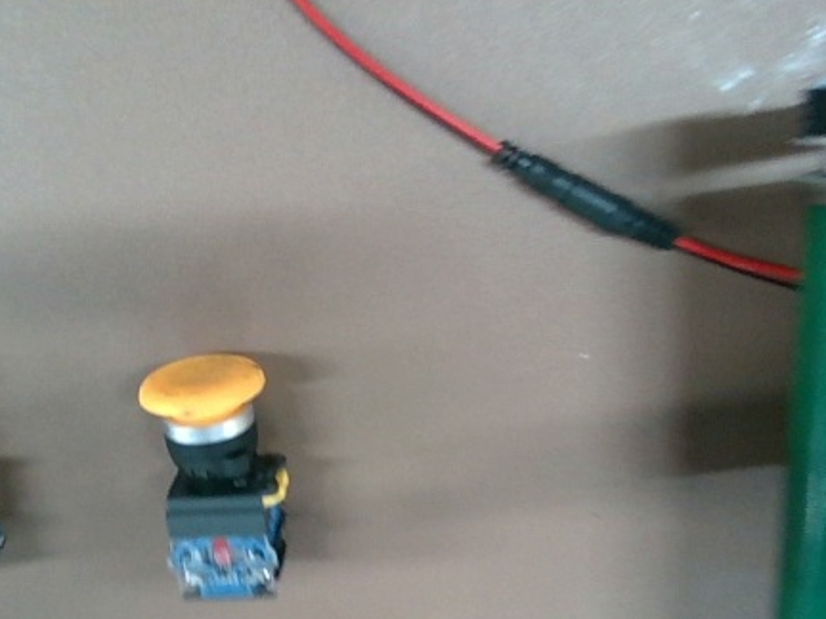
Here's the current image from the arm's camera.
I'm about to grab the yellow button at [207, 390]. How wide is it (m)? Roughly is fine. About 0.04 meters
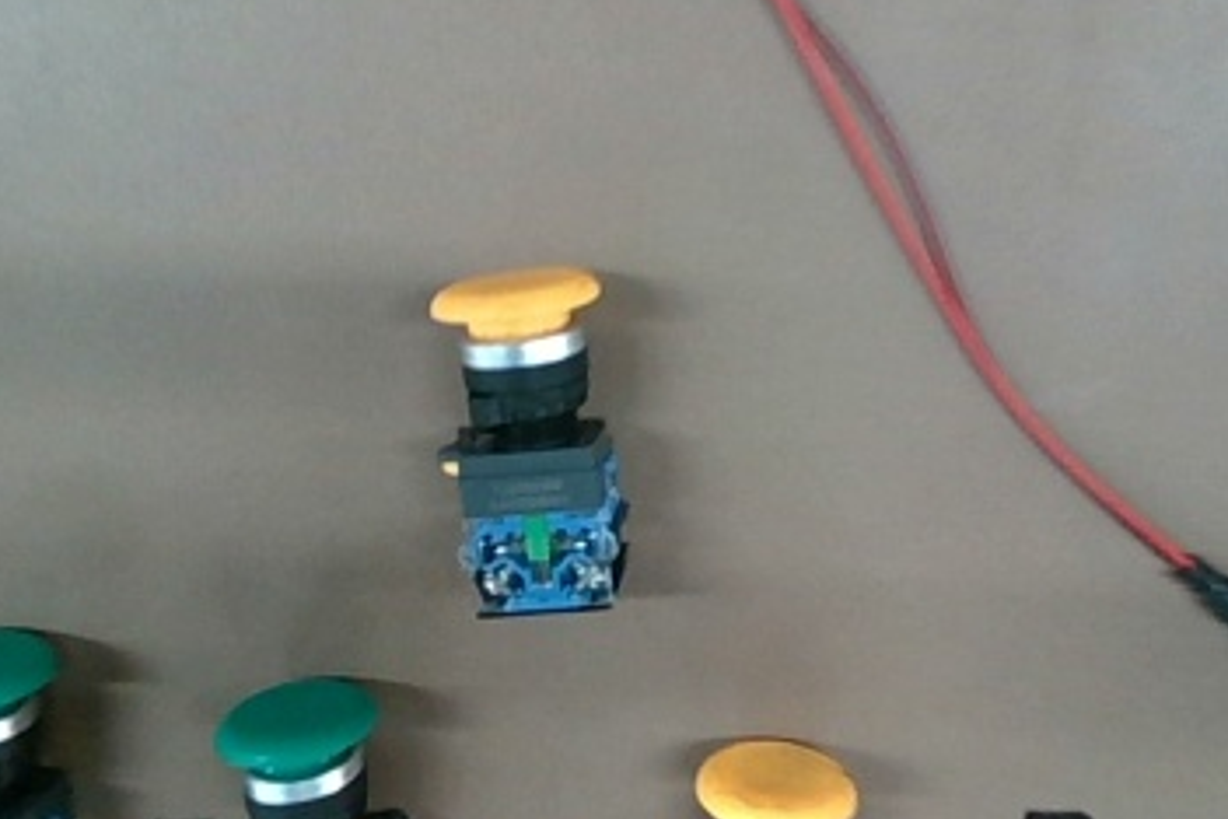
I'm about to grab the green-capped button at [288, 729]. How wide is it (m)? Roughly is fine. About 0.04 meters
